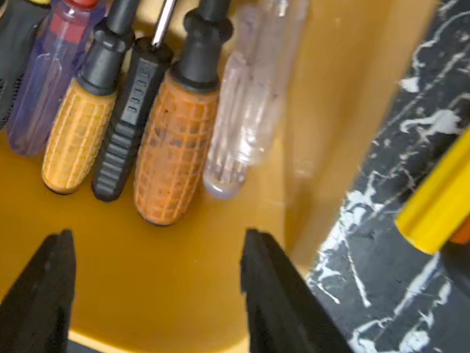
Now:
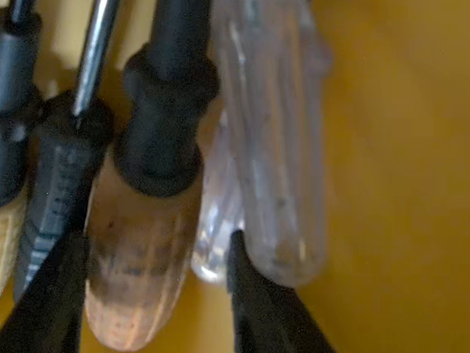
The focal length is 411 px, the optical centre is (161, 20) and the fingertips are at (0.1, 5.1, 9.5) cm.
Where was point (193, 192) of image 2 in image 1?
[214, 98]
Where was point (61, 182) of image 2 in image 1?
[138, 85]
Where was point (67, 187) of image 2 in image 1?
[141, 89]
